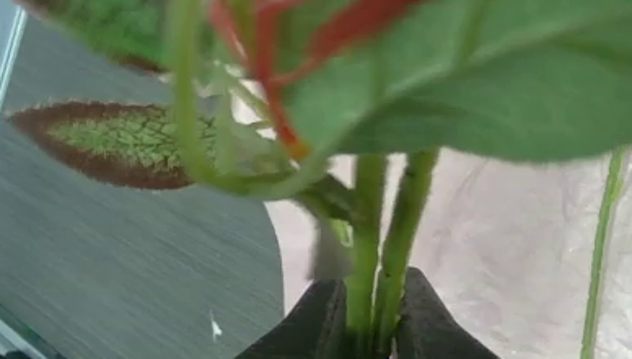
Prompt: What distance separates point 149,276 from the camera?
(a) 0.260 metres
(b) 0.381 metres
(c) 0.821 metres
(d) 0.559 metres
Response: d

Prompt: If I'm looking through this camera, how far away is point 489,255?
(a) 0.398 metres
(b) 0.578 metres
(c) 0.274 metres
(d) 0.189 metres
Response: a

Prompt: What is the depth value of point 85,62?
(a) 0.440 metres
(b) 0.616 metres
Response: b

Prompt: Distance of point 393,291 from the lens?
(a) 0.171 metres
(b) 0.119 metres
Response: b

Prompt: Estimate the camera's range to point 354,284.
(a) 0.119 metres
(b) 0.068 metres
Response: a

